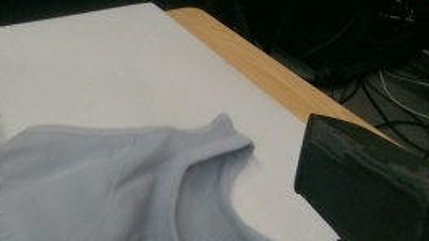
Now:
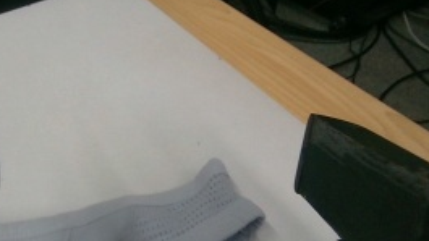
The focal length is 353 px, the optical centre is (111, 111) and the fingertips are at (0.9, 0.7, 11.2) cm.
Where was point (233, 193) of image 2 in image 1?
[233, 130]
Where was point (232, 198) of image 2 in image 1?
[232, 133]
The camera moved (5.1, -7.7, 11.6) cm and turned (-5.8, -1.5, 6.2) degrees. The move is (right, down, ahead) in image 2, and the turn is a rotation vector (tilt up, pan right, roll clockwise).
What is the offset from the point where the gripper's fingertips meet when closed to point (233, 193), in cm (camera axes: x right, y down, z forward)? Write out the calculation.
Match in image 1: (233, 130)
Lens distortion: small
Without the rotation = (233, 130) rotated by (5.8, 1.5, -6.2) degrees = (243, 80)
Parallax in y = 80 - 193 = -113 px
Pixels from centre = 80 - 111 = -31 px
Depth = (focal length · move down - pixels from centre · move ahead) / parallax = (353 · (-7.7) - (-31) · 11.6) / (-113) = (-2718.1 - (-359.6)) / (-113) = -2358.5 / (-113) = 20.9 cm
Right of the camera = (x - centre x) · depth / focal length = (233 - 111) · 20.9 / 353 = 7.2 cm
Down from the camera = (y - centre y) · depth / focal length = (193 - 111) · 20.9 / 353 = 4.9 cm
From the fingertips = (right, down, depth) - fingertips = (7.2, 4.9, 20.9) - (0.9, 0.7, 11.2) = (6.3, 4.2, 9.7) cm
Is that point where the fingertips would close? no
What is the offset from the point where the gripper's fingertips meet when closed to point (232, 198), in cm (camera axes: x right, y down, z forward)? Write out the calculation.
Match in image 1: (232, 133)
Lens distortion: small
Without the rotation = (232, 133) rotated by (5.8, 1.5, -6.2) degrees = (242, 83)
Parallax in y = 83 - 198 = -115 px
Pixels from centre = 83 - 111 = -28 px
Depth = (focal length · move down - pixels from centre · move ahead) / parallax = (353 · (-7.7) - (-28) · 11.6) / (-115) = (-2718.1 - (-324.8)) / (-115) = -2393.3 / (-115) = 20.8 cm
Right of the camera = (x - centre x) · depth / focal length = (232 - 111) · 20.8 / 353 = 7.1 cm
Down from the camera = (y - centre y) · depth / focal length = (198 - 111) · 20.8 / 353 = 5.1 cm
From the fingertips = (right, down, depth) - fingertips = (7.1, 5.1, 20.8) - (0.9, 0.7, 11.2) = (6.2, 4.4, 9.6) cm
Is that point where the fingertips would close? no
